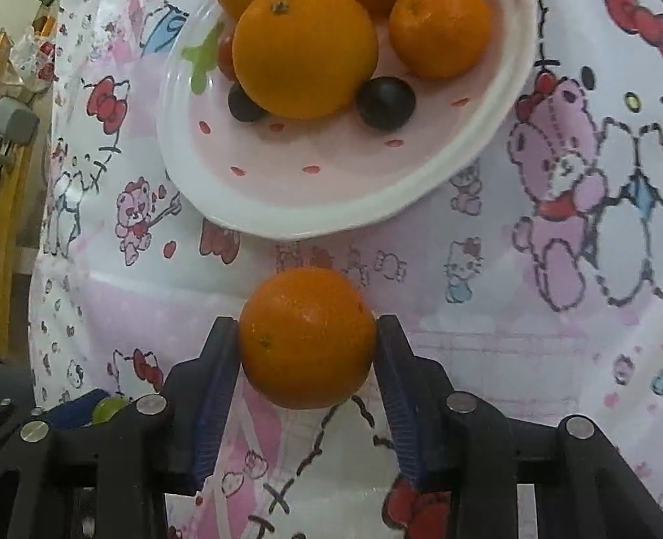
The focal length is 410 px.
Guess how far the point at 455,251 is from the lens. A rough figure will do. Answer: 0.15 m
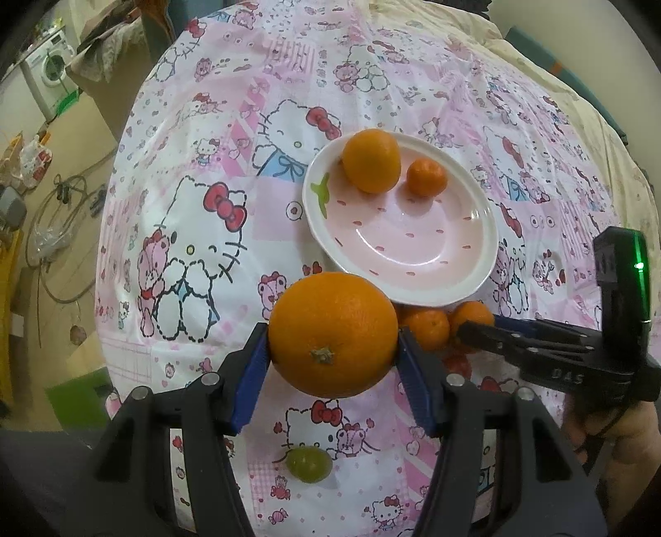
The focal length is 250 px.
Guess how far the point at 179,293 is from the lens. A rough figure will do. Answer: 0.16 m
